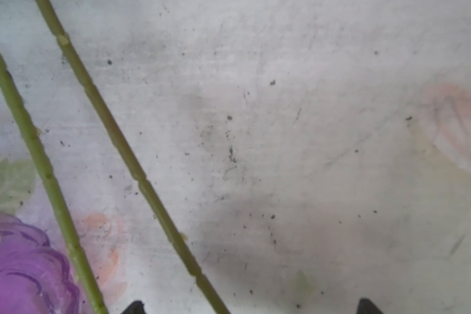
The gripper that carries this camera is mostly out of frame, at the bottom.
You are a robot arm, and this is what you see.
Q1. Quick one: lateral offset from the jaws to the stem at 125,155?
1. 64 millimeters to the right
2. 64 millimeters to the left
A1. 2

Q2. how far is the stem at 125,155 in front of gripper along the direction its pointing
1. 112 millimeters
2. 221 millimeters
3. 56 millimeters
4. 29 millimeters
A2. 3

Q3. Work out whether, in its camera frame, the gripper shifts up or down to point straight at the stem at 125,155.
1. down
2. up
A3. 2

